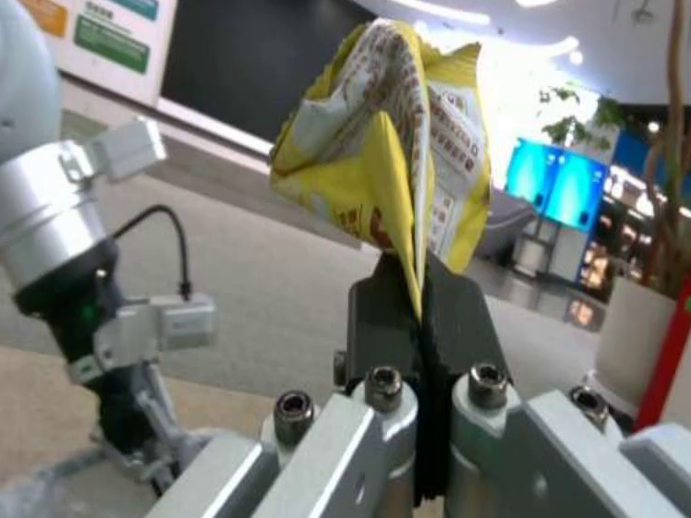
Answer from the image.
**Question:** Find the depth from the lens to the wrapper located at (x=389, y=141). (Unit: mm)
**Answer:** 115 mm

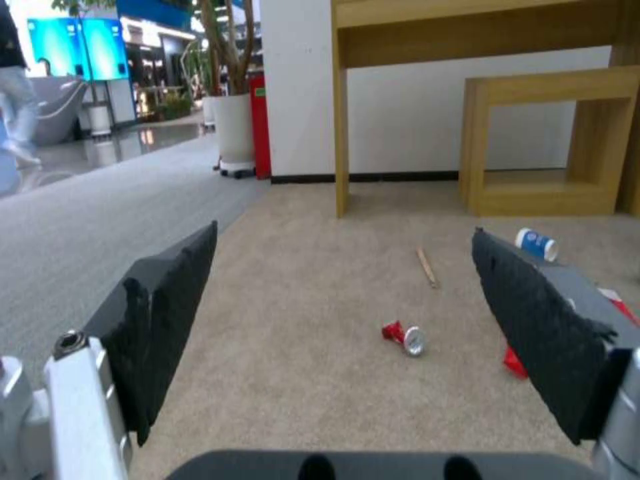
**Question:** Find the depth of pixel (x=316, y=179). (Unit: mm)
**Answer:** 2335 mm

